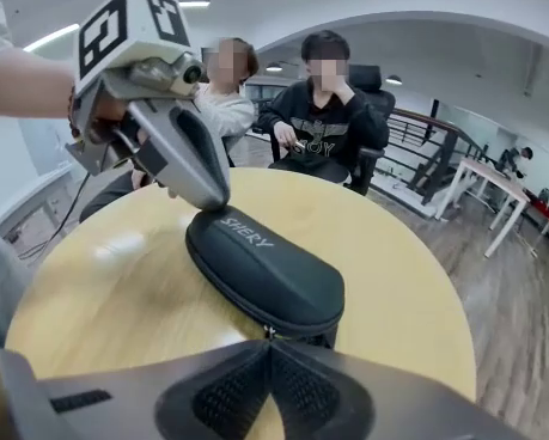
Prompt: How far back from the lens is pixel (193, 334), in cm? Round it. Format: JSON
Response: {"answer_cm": 12}

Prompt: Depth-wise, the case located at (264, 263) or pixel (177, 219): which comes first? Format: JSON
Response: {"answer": "case located at (264, 263)"}

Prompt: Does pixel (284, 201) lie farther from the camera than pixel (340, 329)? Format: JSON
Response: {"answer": true}

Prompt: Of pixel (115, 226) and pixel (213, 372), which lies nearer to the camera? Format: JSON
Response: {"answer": "pixel (213, 372)"}

